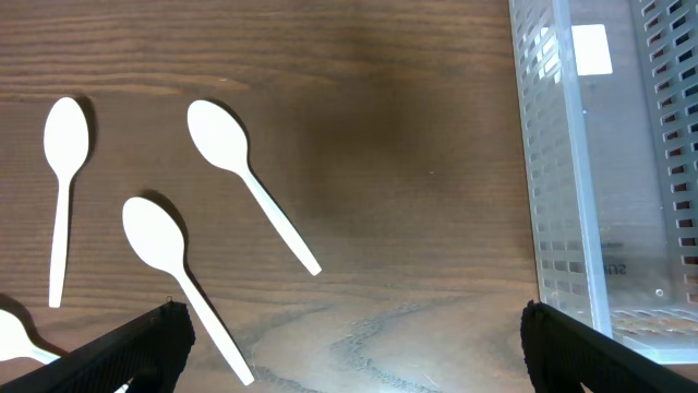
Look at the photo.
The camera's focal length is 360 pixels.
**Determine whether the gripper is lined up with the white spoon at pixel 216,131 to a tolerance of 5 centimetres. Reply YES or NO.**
NO.

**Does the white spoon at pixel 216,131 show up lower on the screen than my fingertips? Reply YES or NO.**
NO.

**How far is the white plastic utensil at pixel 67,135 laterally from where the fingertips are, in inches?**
From here, 9 inches to the left.

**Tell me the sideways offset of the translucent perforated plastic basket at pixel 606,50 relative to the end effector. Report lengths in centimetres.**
I'd say 22 centimetres to the right.

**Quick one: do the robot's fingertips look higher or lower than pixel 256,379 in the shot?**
In the shot, the robot's fingertips appear higher than pixel 256,379.

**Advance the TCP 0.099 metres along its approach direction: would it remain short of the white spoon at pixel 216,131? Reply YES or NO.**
YES.

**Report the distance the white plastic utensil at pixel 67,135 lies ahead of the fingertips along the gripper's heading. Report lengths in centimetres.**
Approximately 22 centimetres.

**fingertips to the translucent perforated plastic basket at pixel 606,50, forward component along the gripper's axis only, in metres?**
0.25 metres along the approach axis.

